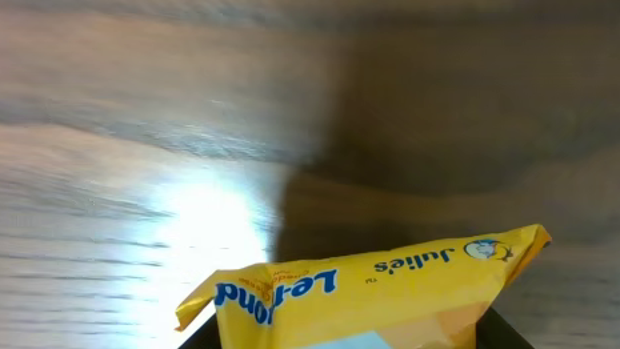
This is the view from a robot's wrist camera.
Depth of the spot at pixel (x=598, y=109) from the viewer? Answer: I'd say 91mm.
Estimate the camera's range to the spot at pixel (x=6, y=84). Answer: It's 105mm away.
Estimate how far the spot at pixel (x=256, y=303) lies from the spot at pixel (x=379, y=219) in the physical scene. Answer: Around 37mm, point to point.
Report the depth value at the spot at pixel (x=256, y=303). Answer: The depth is 80mm.
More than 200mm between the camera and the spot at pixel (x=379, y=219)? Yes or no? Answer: No
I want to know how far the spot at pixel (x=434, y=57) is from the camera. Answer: It's roughly 93mm from the lens.
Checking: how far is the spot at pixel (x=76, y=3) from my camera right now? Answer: 99mm from the camera.
